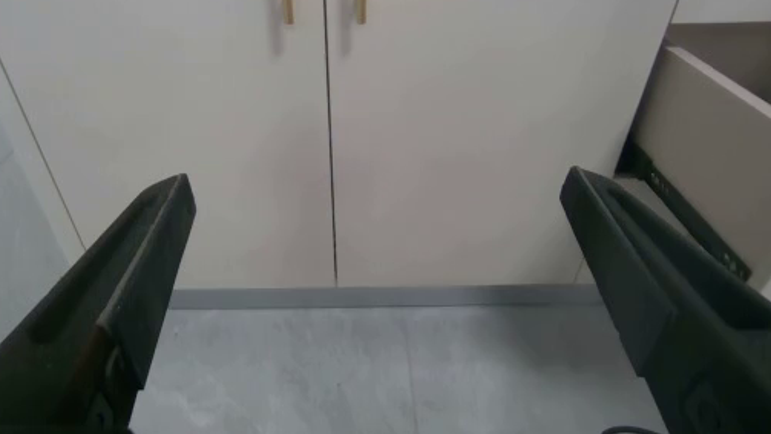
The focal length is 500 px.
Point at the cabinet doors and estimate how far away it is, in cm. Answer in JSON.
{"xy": [469, 111], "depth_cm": 67.2}
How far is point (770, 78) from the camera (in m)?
0.668
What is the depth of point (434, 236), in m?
0.816
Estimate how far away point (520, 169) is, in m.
0.732
